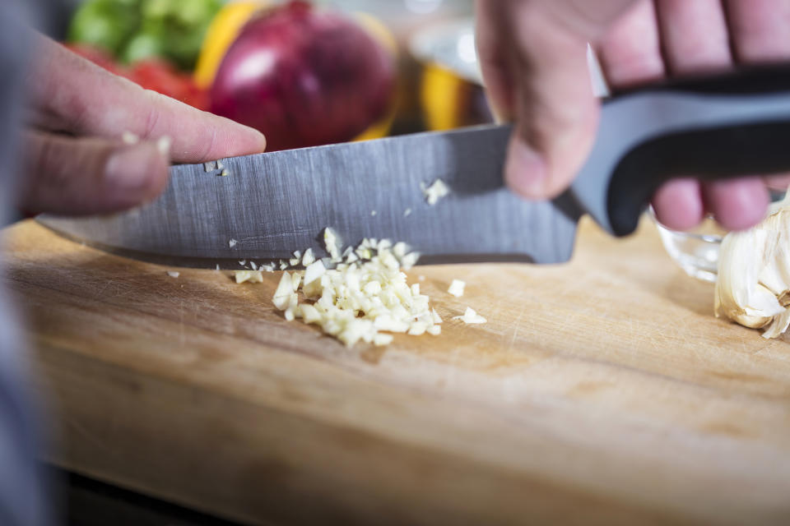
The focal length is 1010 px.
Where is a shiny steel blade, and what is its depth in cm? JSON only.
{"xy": [344, 205], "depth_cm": 33.9}
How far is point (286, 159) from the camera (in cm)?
33.9
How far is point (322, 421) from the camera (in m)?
0.278
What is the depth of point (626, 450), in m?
0.279
